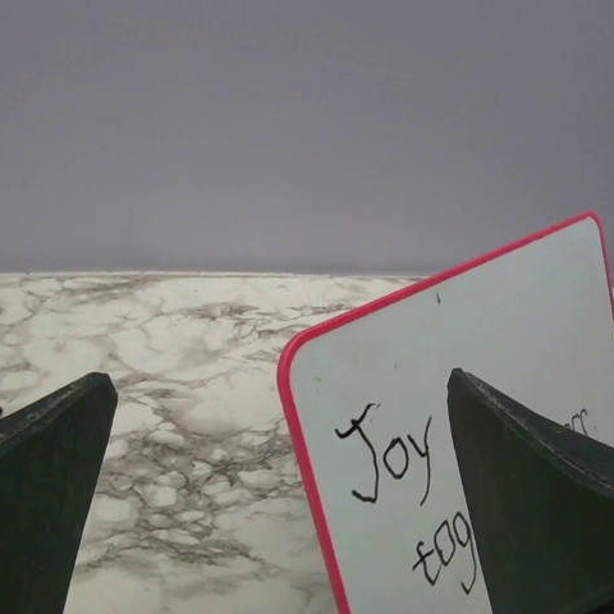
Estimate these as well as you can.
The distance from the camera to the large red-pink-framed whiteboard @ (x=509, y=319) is 0.43m.
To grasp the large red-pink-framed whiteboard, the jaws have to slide right.
